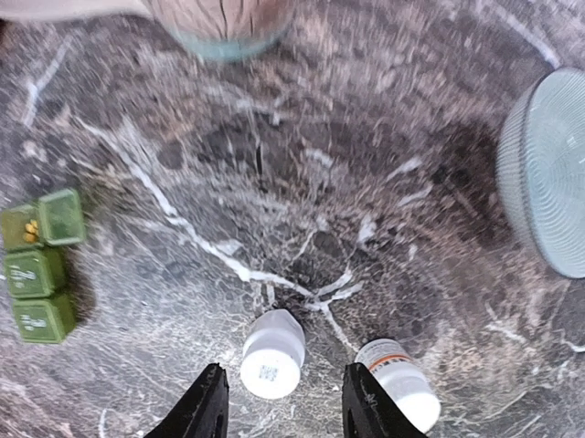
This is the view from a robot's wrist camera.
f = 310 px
Query: How far off is the point at x=142, y=63 from whoever took this picture in cm? Digits only.
Result: 15.8
Query: Where along the depth axis is the point at x=363, y=37, counting from the camera in cm? Digits only.
Result: 15.8
Query: I need to know if the point at x=73, y=220 is closer than 9 centimetres to the camera. Write 1 for yes and 0 for no.
Result: 0
Query: How long would a straight line from the point at x=73, y=220 to the point at x=363, y=37 be in cm? Digits only.
Result: 18.9
Query: How far back from the lens is the point at x=62, y=338 in cm? Digits only.
Result: 14.6
